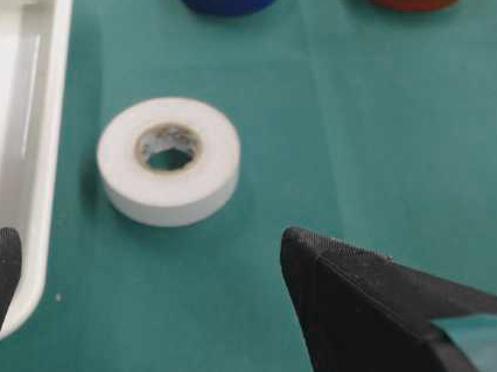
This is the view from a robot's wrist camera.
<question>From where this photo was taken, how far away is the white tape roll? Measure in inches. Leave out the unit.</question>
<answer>14.8</answer>
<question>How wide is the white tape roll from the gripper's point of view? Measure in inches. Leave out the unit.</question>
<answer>2.9</answer>
